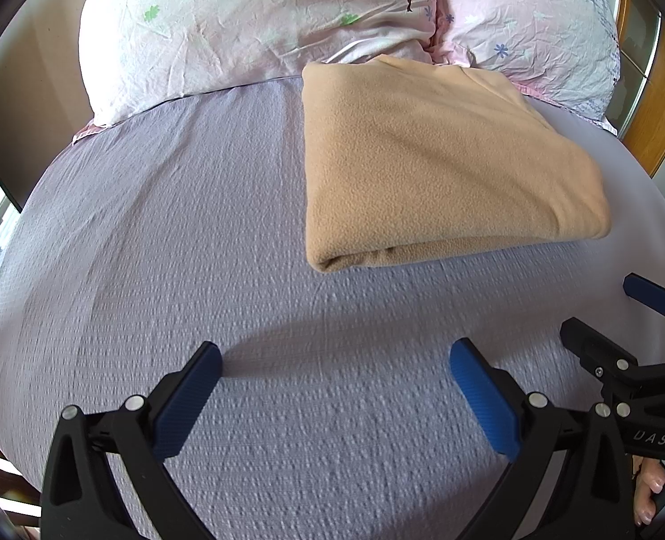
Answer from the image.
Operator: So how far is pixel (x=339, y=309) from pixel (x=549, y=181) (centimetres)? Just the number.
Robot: 14.1
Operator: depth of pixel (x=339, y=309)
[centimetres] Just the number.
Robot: 12.8
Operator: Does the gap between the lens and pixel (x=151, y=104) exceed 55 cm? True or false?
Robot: false
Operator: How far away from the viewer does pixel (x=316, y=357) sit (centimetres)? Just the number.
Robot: 11.5
